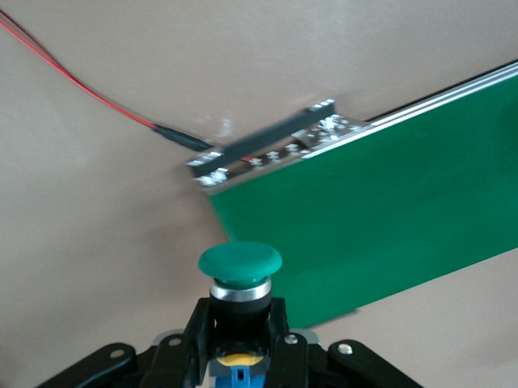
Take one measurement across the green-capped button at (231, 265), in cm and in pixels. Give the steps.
Real span ≈ 3.8 cm
Edge pixels: (198, 265), (281, 265)
Span in the image = 281 − 198 = 83 px
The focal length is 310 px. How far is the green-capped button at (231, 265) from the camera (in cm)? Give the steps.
Distance = focal length × real span ÷ span in the image = 310 × 3.8 ÷ 83 = 14.2 cm
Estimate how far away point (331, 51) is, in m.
0.268
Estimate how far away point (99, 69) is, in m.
0.256
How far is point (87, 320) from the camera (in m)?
0.339
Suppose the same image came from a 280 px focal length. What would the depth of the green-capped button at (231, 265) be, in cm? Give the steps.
Distance = focal length × real span ÷ span in the image = 280 × 3.8 ÷ 83 = 12.8 cm
